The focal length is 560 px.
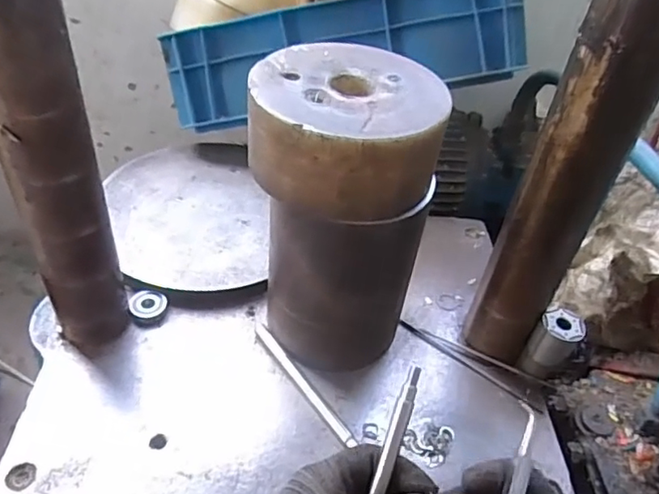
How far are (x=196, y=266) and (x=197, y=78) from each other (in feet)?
0.82

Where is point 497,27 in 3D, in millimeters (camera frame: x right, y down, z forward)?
(191, -250, 643)

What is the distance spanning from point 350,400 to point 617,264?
38.5 centimetres

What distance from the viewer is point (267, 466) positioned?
1.508 feet

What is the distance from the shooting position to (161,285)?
1.872 feet

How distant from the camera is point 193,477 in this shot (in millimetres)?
445

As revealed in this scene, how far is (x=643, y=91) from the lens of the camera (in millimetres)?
366

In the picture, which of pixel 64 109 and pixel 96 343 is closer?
pixel 64 109

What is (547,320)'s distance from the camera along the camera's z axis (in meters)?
0.51

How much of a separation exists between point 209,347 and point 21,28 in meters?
0.31

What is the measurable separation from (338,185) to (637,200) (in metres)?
0.52

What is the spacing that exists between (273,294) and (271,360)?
65mm

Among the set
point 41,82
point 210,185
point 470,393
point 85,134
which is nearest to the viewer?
point 41,82

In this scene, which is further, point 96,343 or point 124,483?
point 96,343

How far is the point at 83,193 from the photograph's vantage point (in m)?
0.43

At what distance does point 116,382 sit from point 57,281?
105 millimetres

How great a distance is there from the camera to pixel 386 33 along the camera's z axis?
0.66 metres

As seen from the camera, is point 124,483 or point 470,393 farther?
point 470,393

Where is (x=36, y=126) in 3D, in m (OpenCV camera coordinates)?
(-0.195, -0.080, 0.376)

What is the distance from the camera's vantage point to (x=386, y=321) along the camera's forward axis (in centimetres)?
52.2

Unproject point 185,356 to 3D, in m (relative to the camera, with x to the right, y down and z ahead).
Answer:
(-0.136, 0.104, 0.533)

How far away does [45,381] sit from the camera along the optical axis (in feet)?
1.61

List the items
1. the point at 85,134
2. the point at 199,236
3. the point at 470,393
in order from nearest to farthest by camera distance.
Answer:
the point at 85,134 < the point at 470,393 < the point at 199,236
